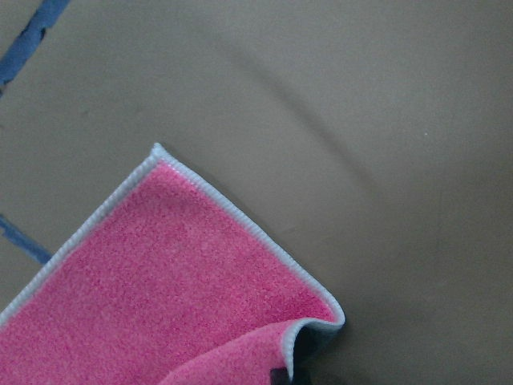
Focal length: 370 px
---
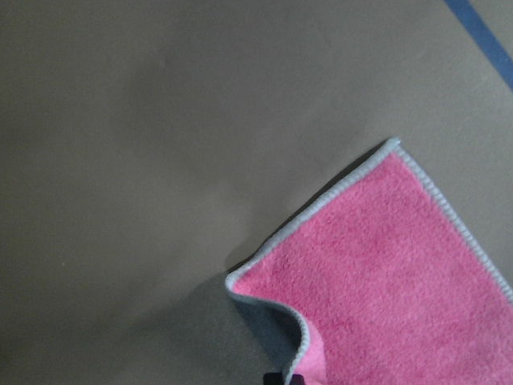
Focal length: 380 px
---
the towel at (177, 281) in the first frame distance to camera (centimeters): 21.5
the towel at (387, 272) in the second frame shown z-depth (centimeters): 22.4
